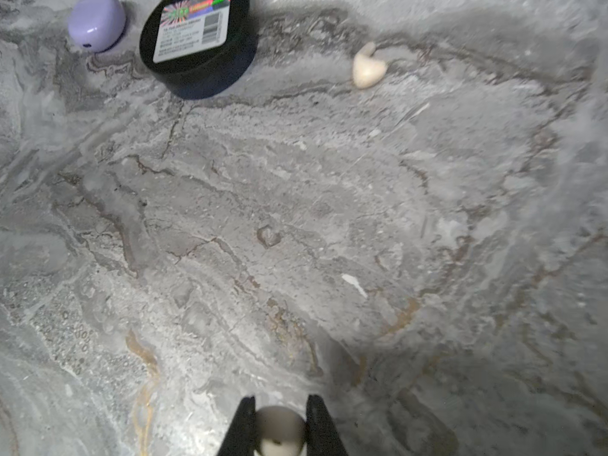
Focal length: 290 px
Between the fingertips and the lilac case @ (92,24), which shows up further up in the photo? In the photo, the lilac case @ (92,24) appears further up.
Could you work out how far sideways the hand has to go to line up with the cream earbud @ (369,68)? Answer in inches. 1.8 inches right, more or less.
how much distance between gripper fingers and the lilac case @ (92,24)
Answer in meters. It measures 0.304 meters.
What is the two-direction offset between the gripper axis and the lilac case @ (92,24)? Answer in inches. It's 6.2 inches left and 5.4 inches up in the gripper's frame.
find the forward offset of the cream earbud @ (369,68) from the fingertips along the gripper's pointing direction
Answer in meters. About 0.126 meters, forward only.
